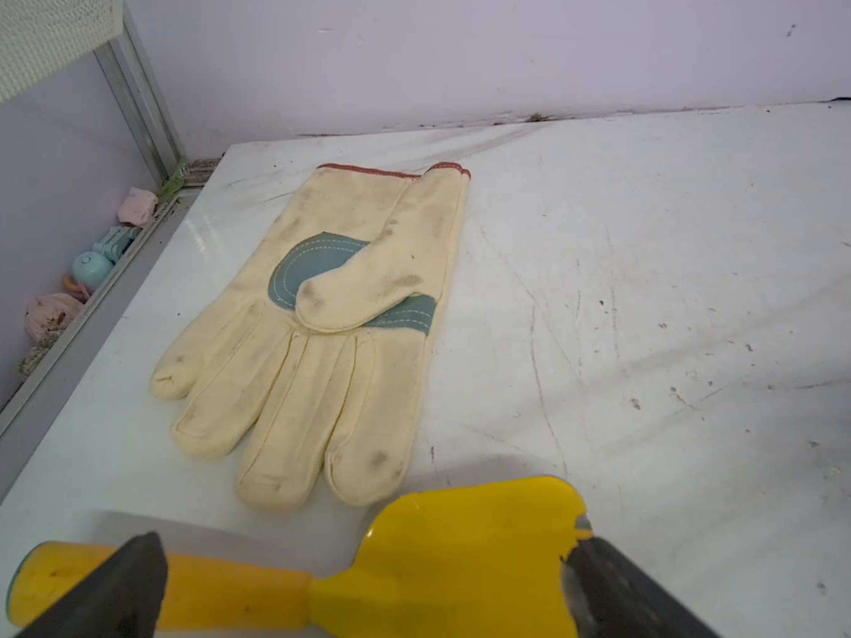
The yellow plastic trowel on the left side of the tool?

No.

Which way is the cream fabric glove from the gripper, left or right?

Left.

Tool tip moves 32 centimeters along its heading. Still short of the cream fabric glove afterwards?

No.

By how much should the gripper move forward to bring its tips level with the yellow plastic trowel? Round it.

4 centimeters.

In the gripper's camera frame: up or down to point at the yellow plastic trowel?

Down.

